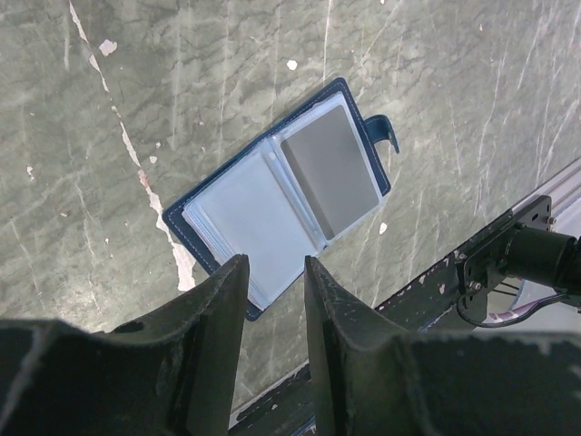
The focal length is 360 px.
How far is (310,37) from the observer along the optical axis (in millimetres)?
242

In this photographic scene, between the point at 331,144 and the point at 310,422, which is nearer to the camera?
the point at 331,144

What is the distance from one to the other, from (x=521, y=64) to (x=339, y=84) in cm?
27.0

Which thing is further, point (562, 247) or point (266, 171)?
point (562, 247)

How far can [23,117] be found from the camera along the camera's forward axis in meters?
0.168

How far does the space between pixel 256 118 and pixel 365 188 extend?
9.9cm

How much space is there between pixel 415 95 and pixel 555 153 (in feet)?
0.995

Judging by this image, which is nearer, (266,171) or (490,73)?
(266,171)

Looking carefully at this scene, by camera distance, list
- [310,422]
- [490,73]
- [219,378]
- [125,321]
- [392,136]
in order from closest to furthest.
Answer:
[219,378] < [125,321] < [392,136] < [310,422] < [490,73]

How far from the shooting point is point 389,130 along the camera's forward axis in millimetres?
283

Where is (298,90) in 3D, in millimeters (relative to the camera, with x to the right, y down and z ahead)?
(6, -90, 245)

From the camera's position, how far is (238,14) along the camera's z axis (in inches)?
8.37

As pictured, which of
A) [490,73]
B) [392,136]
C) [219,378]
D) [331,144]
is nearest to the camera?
[219,378]

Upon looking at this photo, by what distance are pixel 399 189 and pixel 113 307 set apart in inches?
9.69

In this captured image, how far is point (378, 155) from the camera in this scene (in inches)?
11.31

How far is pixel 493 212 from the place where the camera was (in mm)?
419

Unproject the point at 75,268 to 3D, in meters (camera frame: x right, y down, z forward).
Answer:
(-0.117, 0.026, 0.193)

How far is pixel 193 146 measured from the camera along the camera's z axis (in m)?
0.214

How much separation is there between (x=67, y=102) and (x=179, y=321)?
0.502 feet

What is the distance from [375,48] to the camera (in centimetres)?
27.4

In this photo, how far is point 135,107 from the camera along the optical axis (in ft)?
0.633

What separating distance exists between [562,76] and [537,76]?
0.207 feet

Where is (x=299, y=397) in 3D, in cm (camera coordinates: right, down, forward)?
(0.8, 15.2, 30.3)
